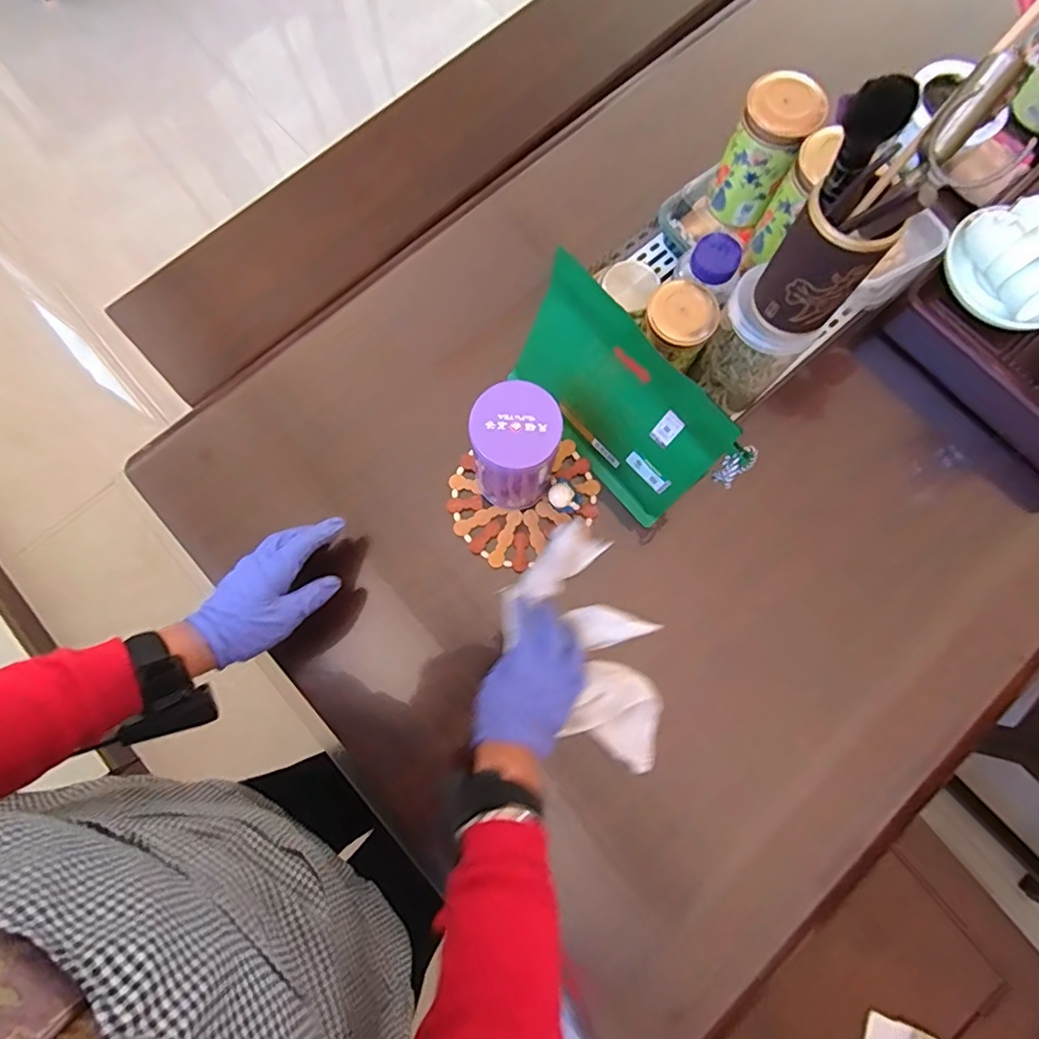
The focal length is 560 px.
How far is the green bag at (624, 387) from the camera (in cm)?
55.4
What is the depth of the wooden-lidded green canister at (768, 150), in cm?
53.5
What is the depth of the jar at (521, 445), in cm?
54.8
